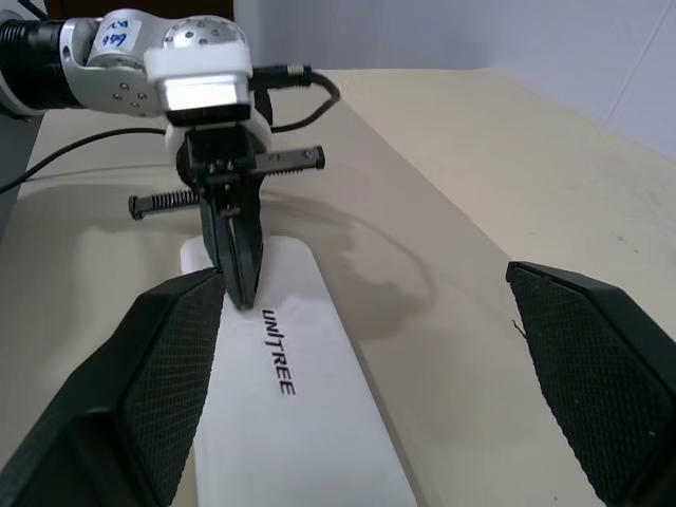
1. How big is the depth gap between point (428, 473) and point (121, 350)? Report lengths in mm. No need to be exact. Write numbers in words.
One hundred thirty-five millimetres
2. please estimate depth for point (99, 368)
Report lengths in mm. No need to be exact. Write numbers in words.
Sixty-one millimetres
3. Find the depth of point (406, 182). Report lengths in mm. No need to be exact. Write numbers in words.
Four hundred forty-two millimetres
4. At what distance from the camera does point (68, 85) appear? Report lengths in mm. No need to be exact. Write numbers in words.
Two hundred sixty-six millimetres
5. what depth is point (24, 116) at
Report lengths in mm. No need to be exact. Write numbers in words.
Two hundred ninety-eight millimetres
